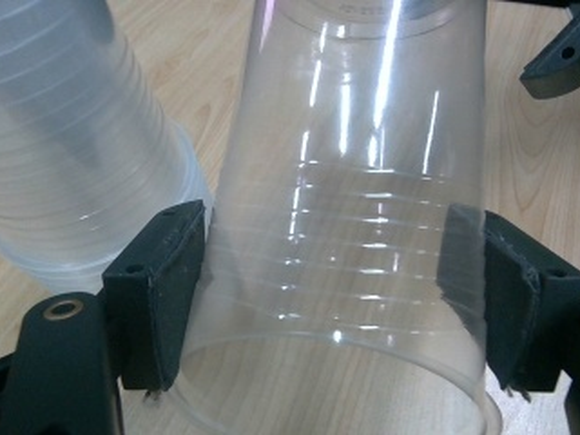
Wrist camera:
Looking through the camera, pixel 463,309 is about 70 mm away.
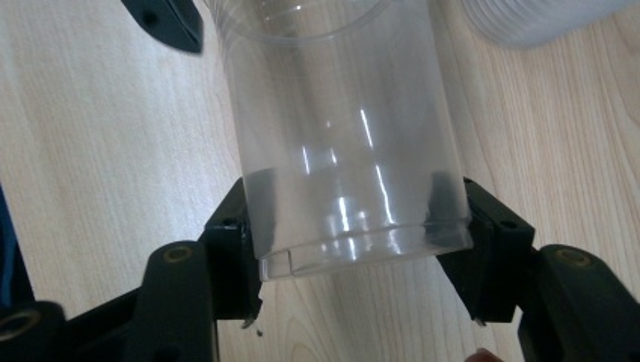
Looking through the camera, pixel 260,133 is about 80 mm away.
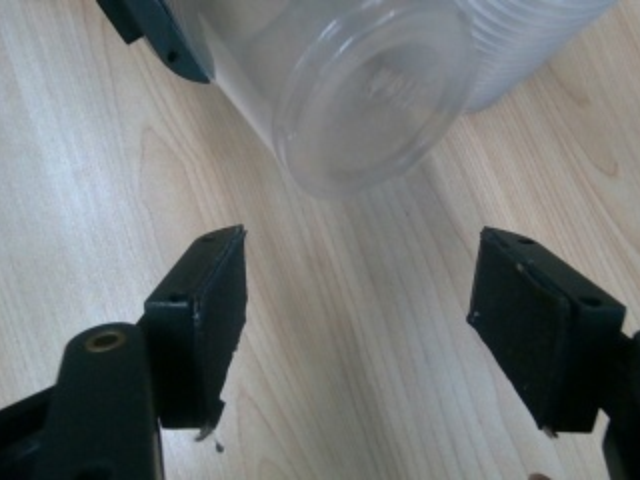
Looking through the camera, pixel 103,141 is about 196 mm away.
